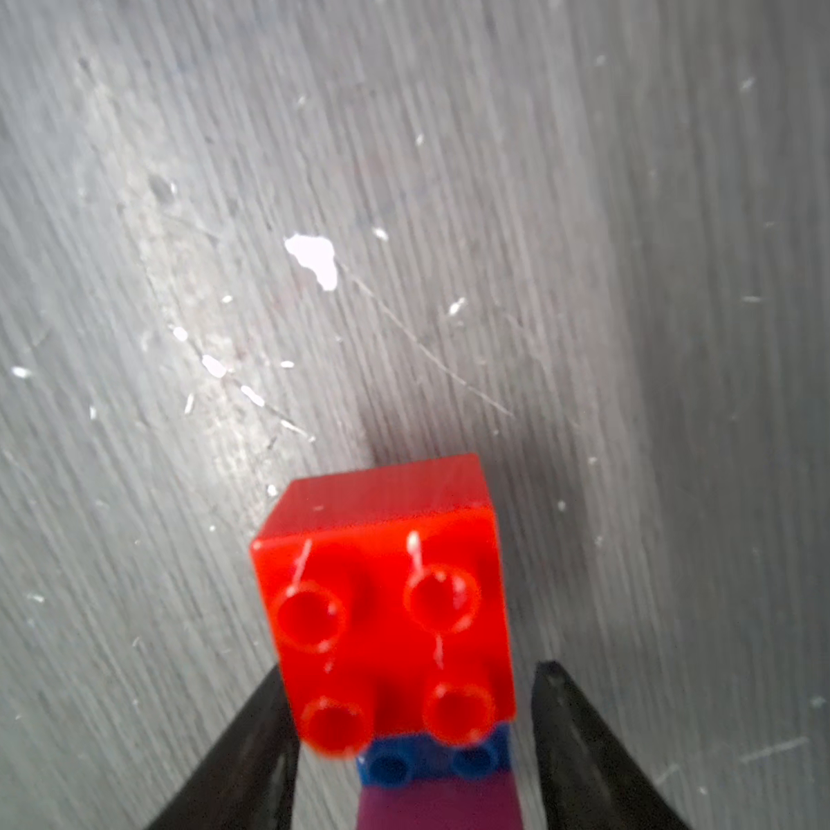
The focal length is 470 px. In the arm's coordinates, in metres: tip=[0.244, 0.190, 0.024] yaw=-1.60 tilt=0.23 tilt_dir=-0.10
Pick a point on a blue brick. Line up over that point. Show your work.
Blue brick: pixel (428, 762)
Spot straight below the gripper: (435, 639)
Offset right in the picture ≈ -0.001 m
Offset up in the picture ≈ -0.006 m
Picture right, in the arm's axes = (cos(yaw), sin(yaw)) = (cos(-1.60), sin(-1.60)) = (-0.029, -1.000)
Picture up, in the arm's axes = (-sin(yaw), cos(yaw)) = (1.000, -0.029)
Move = offset right × picture right + offset up × picture up = -0.001 × (-0.029, -1.000) + (-0.006) × (1.000, -0.029) = (-0.006, 0.001) m
Target = tip + move = (0.244, 0.190) + (-0.006, 0.001) = (0.238, 0.191) m
Distance to move = √((-0.006)² + 0.001²) = 0.006 m
Already lined up (within 0.02 m)? 0.006 < 0.02, so yes
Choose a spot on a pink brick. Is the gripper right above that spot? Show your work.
Pink brick: pixel (436, 804)
Spot straight below the gripper: (435, 639)
Offset right in the picture ≈ 0.000 m
Offset up in the picture ≈ -0.010 m
Picture right, in the arm's axes = (cos(yaw), sin(yaw)) = (cos(-1.60), sin(-1.60)) = (-0.029, -1.000)
Picture up, in the arm's axes = (-sin(yaw), cos(yaw)) = (1.000, -0.029)
Move = offset right × picture right + offset up × picture up = 0.000 × (-0.029, -1.000) + (-0.010) × (1.000, -0.029) = (-0.010, 0.000) m
Target = tip + move = (0.244, 0.190) + (-0.010, 0.000) = (0.234, 0.190) m
Distance to move = √((-0.010)² + 0.000²) = 0.010 m
Lined up (within 0.02 m)? 0.010 < 0.02, so yes
